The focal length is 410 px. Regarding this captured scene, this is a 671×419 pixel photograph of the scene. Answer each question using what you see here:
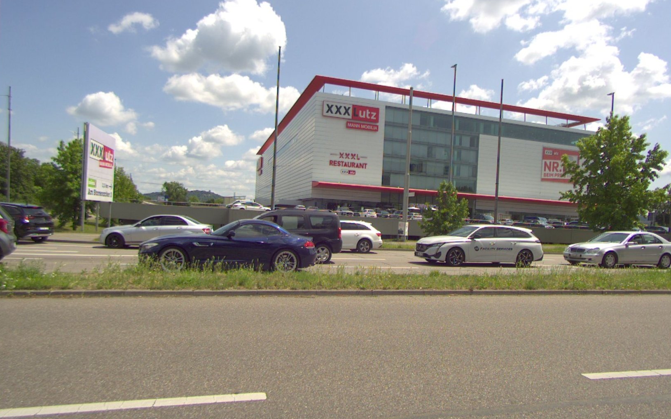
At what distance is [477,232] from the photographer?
1468 cm

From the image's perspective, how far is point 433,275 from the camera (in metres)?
8.89

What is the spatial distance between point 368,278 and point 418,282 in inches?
37.6

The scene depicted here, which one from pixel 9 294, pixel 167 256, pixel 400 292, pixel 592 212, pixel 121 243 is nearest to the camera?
pixel 9 294

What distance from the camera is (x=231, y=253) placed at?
29.9 ft

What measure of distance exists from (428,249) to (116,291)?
32.8 ft

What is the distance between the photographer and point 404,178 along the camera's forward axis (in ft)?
88.0

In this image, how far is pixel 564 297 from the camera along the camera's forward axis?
25.0 feet

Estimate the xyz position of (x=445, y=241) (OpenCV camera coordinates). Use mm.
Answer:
(3683, 1057, 13659)

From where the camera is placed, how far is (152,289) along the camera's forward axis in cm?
632

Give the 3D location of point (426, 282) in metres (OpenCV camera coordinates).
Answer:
(1.71, 1.34, 7.65)

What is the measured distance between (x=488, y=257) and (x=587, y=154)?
25955 mm

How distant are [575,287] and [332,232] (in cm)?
684

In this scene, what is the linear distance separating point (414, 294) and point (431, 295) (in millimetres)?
300

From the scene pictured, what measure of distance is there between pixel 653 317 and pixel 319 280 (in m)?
5.39

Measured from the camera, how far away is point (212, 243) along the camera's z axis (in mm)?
8968

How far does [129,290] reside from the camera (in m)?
6.13

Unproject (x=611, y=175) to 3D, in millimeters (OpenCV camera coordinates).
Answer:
(21386, -2529, 31858)

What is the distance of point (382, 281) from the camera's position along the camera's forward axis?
770cm

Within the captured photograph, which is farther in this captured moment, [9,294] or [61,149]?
[61,149]

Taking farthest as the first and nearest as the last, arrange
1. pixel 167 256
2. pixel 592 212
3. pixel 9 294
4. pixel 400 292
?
1. pixel 592 212
2. pixel 167 256
3. pixel 400 292
4. pixel 9 294

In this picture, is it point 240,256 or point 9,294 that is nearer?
point 9,294

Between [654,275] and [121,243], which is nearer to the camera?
[654,275]
